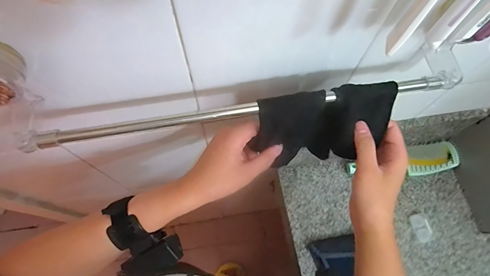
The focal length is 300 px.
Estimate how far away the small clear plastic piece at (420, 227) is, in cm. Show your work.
Edges: (415, 213), (427, 242)
Real size ≈ 6.6 cm
Size in pixels = √((427 - 415)² + (242 - 213)²) = 31 px
Depth = focal length · real size / size in pixels = 300 · 6.6 / 31 = 63.9 cm
